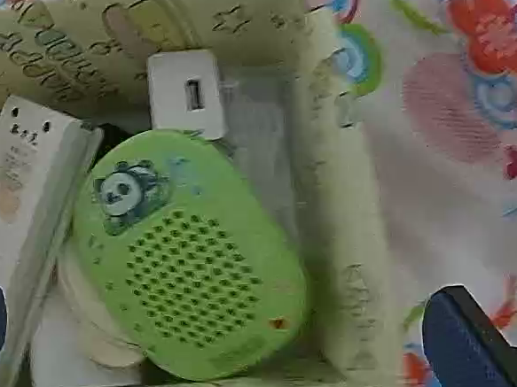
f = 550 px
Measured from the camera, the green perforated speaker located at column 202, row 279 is 0.185 m away.
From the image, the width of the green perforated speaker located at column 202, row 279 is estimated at 0.092 m.
